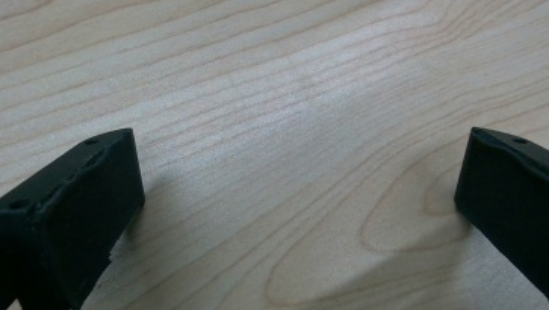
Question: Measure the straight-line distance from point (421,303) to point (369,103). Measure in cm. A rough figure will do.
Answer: 6 cm

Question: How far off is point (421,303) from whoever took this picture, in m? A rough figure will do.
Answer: 0.09 m

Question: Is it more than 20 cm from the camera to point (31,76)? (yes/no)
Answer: No

